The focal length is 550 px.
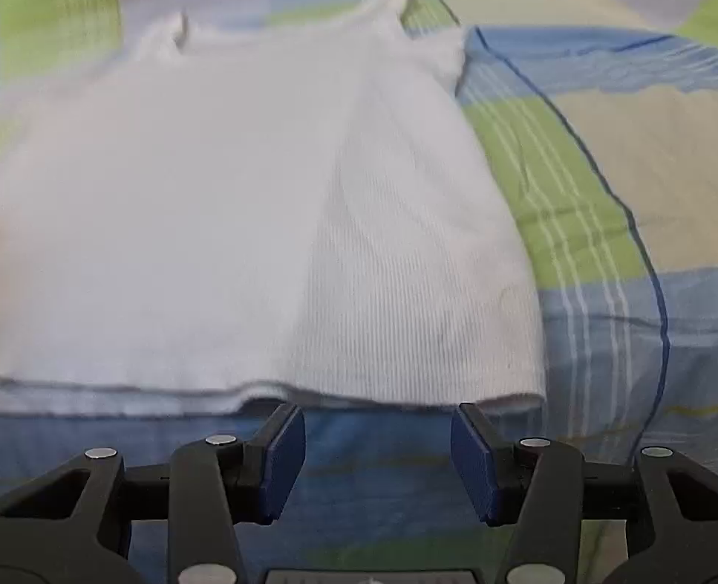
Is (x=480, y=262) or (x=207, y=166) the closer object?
(x=480, y=262)

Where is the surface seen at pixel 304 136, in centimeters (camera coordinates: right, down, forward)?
(-3.2, -9.0, 31.3)

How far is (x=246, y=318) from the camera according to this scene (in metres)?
0.23

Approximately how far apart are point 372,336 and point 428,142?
0.429 feet

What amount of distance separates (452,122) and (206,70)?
25.0 centimetres

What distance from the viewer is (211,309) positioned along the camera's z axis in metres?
0.23

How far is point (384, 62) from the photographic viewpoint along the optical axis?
15.42 inches

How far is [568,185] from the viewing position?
0.27 m

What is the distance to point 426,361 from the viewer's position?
213 millimetres

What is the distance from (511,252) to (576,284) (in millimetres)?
32

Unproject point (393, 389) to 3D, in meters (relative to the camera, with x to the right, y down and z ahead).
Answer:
(0.013, 0.037, 0.208)

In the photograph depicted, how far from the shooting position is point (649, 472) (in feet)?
0.25

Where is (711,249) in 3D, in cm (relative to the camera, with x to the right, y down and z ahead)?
(17.3, -2.1, 23.2)

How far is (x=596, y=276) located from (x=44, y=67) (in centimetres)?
62.4

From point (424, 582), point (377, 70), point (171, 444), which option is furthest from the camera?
point (377, 70)

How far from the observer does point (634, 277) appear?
0.23 m

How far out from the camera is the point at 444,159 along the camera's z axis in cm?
28.2

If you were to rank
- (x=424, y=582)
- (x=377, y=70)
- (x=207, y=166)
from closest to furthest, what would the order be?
(x=424, y=582), (x=207, y=166), (x=377, y=70)

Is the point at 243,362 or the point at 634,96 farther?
the point at 634,96

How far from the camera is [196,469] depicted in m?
0.09

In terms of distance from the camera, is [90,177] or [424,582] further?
[90,177]

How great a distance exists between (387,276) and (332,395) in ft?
0.19

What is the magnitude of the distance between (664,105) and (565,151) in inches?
4.00
